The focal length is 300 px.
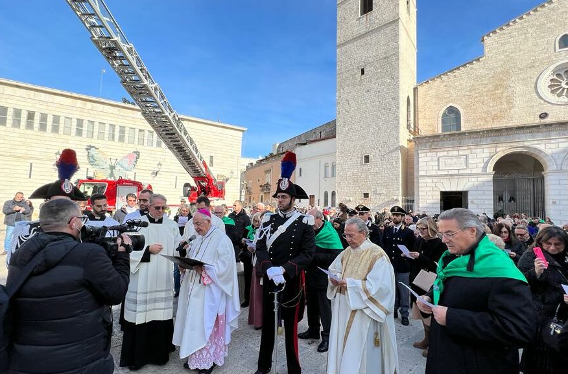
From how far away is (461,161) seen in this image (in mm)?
18080

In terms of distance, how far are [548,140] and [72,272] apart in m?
21.5

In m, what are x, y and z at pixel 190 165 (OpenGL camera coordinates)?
(-4.82, 1.07, -15.11)

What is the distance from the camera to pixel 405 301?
16.4ft

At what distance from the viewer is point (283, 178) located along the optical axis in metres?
3.78

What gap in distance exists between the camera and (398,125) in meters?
21.7

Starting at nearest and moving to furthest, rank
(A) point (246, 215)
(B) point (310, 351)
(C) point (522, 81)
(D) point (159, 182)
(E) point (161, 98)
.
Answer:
(B) point (310, 351), (A) point (246, 215), (E) point (161, 98), (C) point (522, 81), (D) point (159, 182)

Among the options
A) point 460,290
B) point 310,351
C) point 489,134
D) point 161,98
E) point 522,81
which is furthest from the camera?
point 522,81

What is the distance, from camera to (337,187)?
24760 millimetres

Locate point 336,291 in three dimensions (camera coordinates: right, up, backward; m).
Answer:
(0.54, -1.08, -3.03)

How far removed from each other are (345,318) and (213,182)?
45.2 ft

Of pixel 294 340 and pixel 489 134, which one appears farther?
pixel 489 134

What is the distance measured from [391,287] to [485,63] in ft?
85.7

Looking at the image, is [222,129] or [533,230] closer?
[533,230]

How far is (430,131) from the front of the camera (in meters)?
23.8

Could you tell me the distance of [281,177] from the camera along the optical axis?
3.90 meters

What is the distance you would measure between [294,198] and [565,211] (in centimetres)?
1885

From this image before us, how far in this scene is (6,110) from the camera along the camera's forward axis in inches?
945

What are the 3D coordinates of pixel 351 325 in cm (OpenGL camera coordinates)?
(62, -130, -276)

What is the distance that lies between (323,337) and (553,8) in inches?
1088

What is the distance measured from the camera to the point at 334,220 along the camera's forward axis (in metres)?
7.43

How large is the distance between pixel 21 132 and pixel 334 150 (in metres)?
27.7

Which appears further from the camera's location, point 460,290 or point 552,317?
point 552,317
